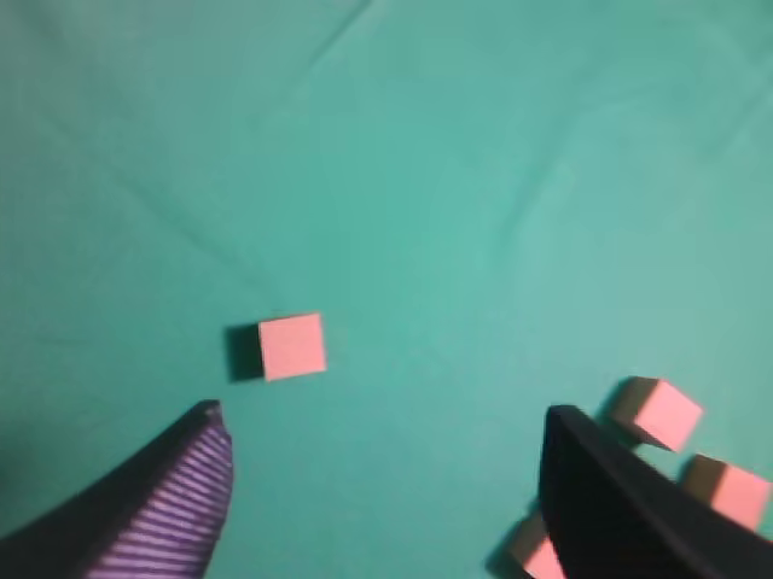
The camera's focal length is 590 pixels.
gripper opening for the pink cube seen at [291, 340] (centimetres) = 3.1
